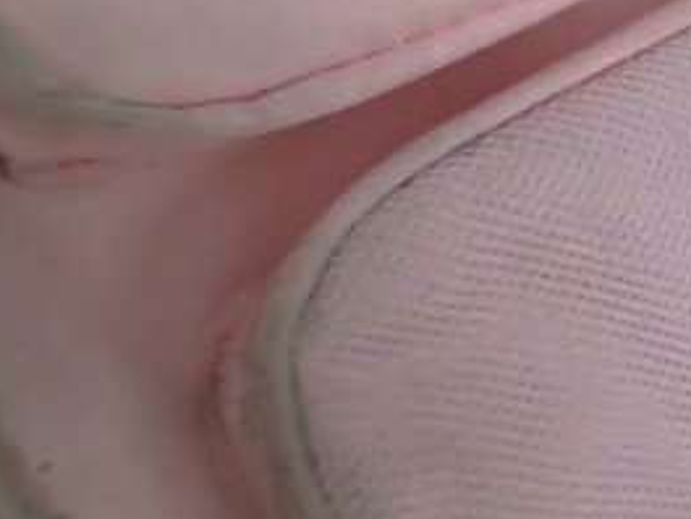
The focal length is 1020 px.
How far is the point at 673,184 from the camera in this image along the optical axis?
0.513 feet

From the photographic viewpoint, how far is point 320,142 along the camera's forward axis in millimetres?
154

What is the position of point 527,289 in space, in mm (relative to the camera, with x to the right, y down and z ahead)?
(26, 4, 142)

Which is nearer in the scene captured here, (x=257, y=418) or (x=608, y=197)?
(x=257, y=418)

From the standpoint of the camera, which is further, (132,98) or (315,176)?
(315,176)

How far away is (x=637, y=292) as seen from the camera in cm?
15.0

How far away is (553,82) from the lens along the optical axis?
0.150 m

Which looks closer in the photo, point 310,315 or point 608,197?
point 310,315

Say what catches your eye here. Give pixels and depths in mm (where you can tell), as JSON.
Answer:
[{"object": "mesh pocket", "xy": [687, 391]}, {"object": "fine-meshed pocket", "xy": [687, 444], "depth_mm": 151}]

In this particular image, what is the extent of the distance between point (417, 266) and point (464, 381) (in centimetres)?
1.7

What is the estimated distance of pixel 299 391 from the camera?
0.411 ft

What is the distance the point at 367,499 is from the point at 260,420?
17 mm

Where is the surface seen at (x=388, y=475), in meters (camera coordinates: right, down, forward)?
(0.006, 0.028, 0.129)

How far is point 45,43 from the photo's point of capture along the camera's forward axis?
0.395ft

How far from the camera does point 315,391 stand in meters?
0.126

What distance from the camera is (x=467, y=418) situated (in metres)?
0.135

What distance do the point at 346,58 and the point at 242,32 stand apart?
1.5 centimetres

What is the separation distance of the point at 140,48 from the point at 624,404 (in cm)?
8.2
